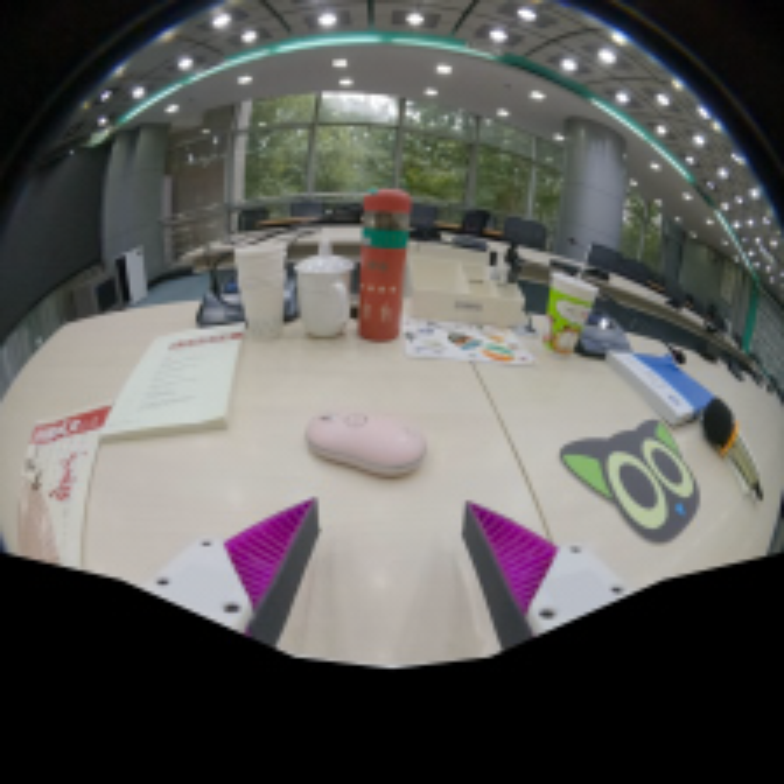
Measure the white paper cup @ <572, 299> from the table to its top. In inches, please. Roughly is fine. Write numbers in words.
five inches
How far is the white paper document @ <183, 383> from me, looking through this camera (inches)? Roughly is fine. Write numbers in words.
twelve inches
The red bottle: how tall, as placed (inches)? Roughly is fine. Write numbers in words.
eight inches
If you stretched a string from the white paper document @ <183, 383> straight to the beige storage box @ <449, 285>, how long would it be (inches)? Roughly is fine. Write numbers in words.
nineteen inches
